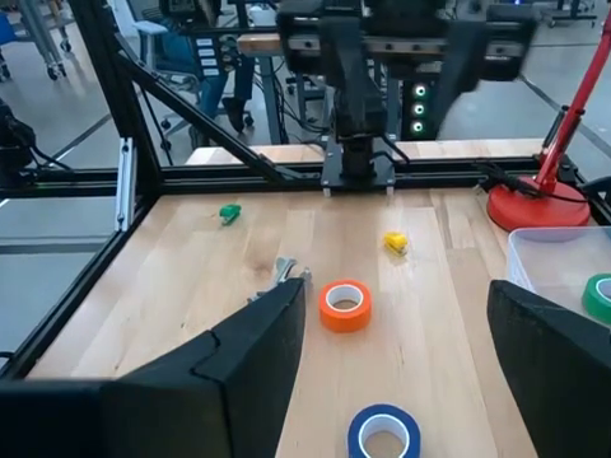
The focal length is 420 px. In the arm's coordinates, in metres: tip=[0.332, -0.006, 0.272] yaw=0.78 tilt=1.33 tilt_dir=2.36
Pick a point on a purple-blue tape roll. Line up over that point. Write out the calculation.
Purple-blue tape roll: at (382, 417)
Where the gripper would land: below the image
Offset right in the image ~ -0.006 m
Offset up in the image ~ 0.125 m
Image right, in the arm's axes = (cos(yaw), sin(yaw)) = (cos(0.78), sin(0.78)) = (0.711, 0.703)
Image up, in the arm's axes = (-sin(yaw), cos(yaw)) = (-0.703, 0.711)
Move = offset right * image right + offset up * image up = -0.006 * (0.711, 0.703) + 0.125 * (-0.703, 0.711) = (-0.092, 0.085) m
Target = tip + move = (0.332, -0.006) + (-0.092, 0.085) = (0.240, 0.079) m
Distance to move = sqrt((-0.092)**2 + 0.085**2) = 0.125 m
Already lined up (within 0.02 m)? 0.125 >= 0.02, so no
